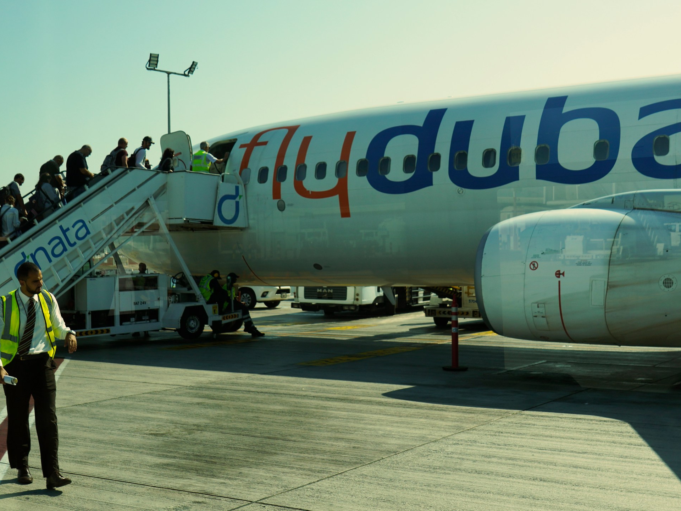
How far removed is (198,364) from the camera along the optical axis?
13.7m

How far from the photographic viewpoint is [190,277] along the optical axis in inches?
711

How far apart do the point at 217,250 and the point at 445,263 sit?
6084 mm

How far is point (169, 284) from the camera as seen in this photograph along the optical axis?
18652mm

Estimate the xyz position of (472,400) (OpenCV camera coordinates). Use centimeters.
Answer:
(177, 193, 961)

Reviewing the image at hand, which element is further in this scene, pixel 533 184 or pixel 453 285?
pixel 453 285

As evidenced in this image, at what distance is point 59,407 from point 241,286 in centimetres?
2057

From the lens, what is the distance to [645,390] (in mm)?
10164

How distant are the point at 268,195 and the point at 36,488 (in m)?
10.8

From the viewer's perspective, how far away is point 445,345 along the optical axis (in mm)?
16487

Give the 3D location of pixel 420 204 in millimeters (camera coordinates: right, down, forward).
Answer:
(1552, -987, 14008)

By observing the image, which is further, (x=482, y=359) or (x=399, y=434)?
(x=482, y=359)

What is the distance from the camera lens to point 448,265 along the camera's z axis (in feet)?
46.4

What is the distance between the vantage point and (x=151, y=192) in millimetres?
17059

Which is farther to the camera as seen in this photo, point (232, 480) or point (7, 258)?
point (7, 258)

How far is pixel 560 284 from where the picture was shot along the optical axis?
32.6 ft

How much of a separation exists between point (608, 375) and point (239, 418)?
6.29 metres

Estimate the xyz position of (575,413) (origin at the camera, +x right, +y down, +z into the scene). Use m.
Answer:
(2.82, 1.90, 8.61)

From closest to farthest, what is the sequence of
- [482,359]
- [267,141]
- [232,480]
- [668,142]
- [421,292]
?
1. [232,480]
2. [668,142]
3. [482,359]
4. [267,141]
5. [421,292]

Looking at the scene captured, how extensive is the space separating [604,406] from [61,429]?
649cm

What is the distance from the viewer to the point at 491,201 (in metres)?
13.1

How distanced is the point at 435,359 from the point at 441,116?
473cm

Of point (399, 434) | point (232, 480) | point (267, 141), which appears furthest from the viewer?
point (267, 141)
